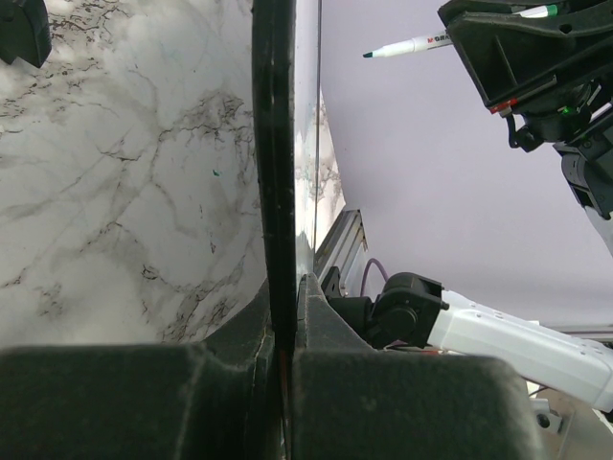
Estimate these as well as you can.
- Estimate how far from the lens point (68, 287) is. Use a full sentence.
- The distance between the camera and point (68, 287) comes out to 17.6 centimetres.
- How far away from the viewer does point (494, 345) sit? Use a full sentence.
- Point (494, 345) lies at roughly 40.1 centimetres from the camera.
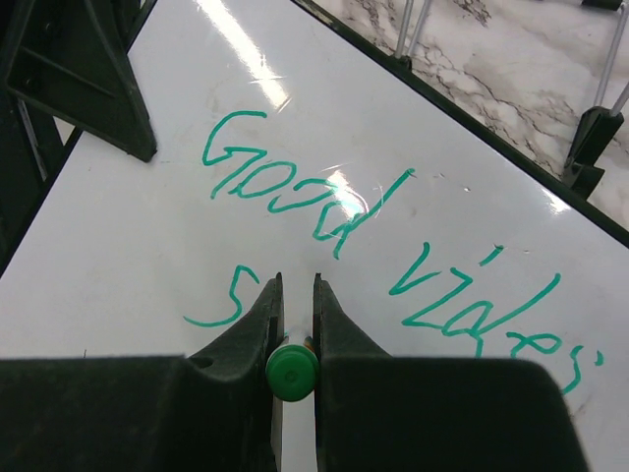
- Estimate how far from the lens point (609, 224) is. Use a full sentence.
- The distance between the camera and point (609, 224) comes out to 17.0 centimetres.
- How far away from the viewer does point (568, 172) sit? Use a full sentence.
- Point (568, 172) lies at roughly 26.5 centimetres from the camera.
